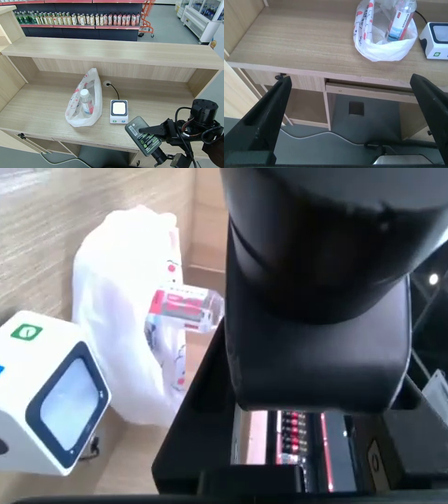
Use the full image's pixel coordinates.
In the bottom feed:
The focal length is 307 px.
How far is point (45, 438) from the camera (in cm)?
23.5
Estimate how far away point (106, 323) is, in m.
0.34
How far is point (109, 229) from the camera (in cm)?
33.8
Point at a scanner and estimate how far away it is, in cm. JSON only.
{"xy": [36, 397], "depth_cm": 22.0}
